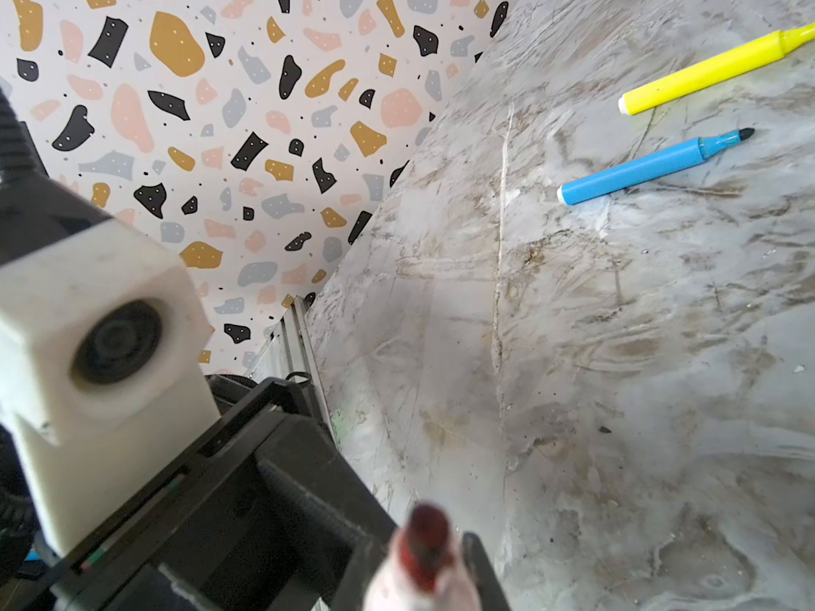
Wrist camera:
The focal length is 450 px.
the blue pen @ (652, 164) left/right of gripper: Right
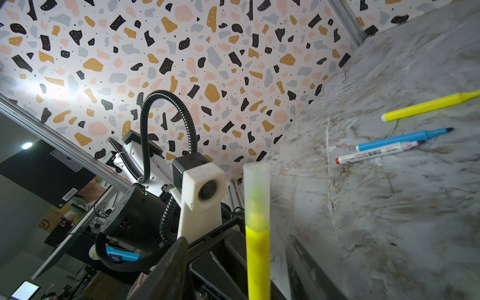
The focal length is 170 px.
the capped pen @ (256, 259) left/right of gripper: Right
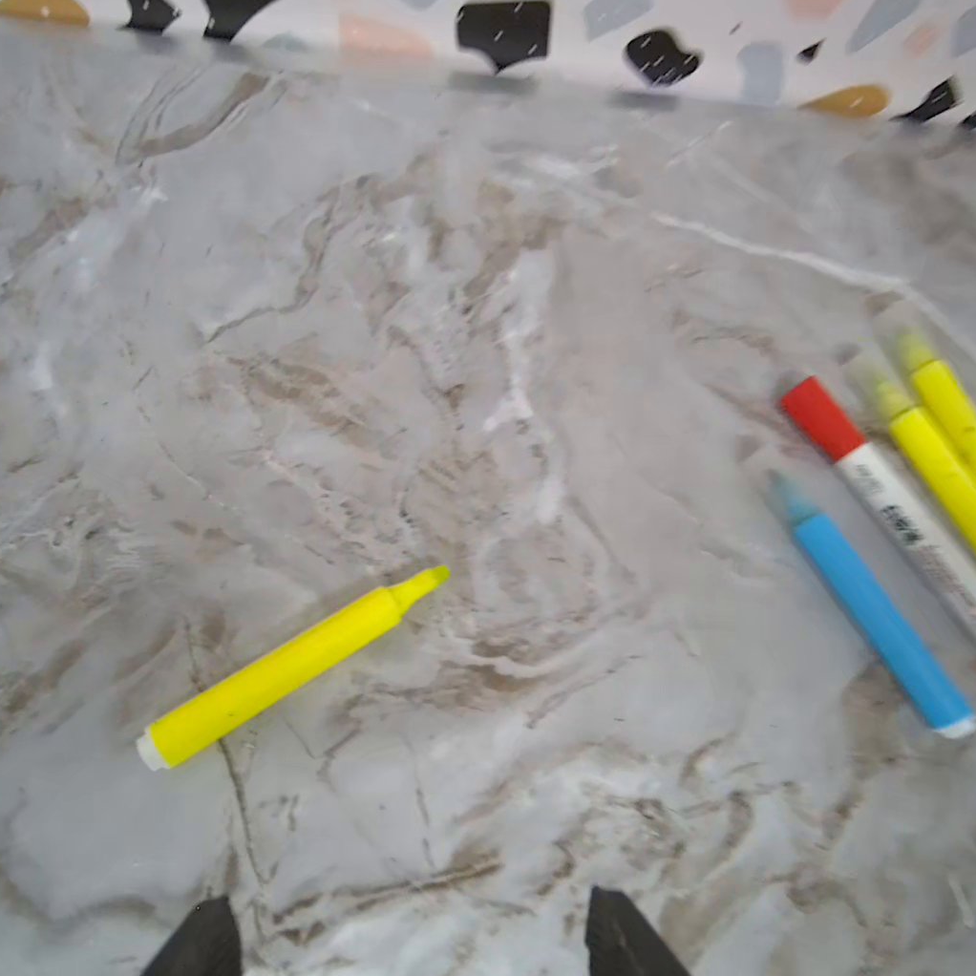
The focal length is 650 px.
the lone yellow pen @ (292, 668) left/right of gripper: Left
